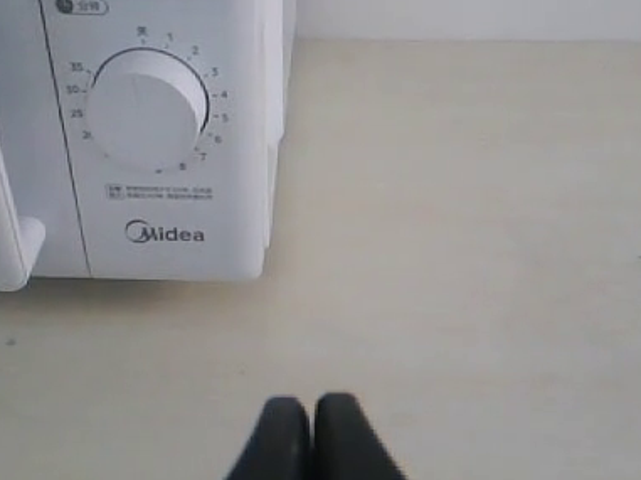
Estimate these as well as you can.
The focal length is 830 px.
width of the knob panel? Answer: 1.7 inches wide.
